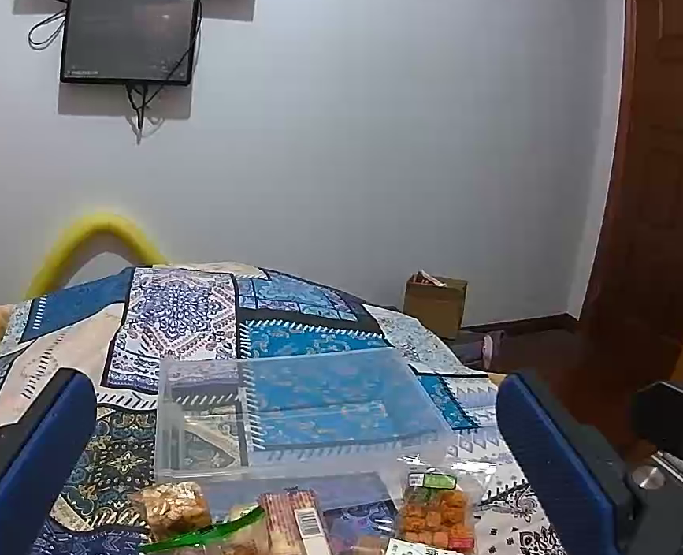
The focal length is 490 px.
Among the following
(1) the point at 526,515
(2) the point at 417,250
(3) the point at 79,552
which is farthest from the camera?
(2) the point at 417,250

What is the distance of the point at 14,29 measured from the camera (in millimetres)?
1045

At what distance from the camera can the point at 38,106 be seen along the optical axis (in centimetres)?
116.0

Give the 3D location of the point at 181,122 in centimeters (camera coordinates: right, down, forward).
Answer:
(-47.8, -46.3, 134.7)

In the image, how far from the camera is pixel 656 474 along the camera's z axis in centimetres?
7.2

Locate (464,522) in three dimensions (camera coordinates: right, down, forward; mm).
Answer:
(103, 200, 351)

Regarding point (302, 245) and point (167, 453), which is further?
point (302, 245)

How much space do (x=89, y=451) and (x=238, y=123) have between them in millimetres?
1182

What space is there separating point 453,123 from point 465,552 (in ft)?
5.220

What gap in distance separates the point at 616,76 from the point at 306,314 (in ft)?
6.592

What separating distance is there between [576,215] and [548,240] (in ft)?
0.672

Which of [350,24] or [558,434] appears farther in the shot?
[350,24]

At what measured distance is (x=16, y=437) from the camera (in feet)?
0.249

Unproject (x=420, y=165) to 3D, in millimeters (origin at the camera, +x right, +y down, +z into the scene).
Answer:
(287, -395, 1693)

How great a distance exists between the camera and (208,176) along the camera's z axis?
1434 mm

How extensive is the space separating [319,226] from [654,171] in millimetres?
1467

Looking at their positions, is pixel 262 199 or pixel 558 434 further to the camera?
pixel 262 199

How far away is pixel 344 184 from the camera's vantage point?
63.46 inches

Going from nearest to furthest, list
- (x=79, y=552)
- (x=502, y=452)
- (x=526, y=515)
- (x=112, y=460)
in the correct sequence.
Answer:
1. (x=79, y=552)
2. (x=526, y=515)
3. (x=112, y=460)
4. (x=502, y=452)

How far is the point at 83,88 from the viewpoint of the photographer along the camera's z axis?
1.197m

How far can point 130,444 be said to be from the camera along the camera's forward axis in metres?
0.451

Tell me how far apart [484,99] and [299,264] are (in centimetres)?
93.0

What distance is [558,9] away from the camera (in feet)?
5.544
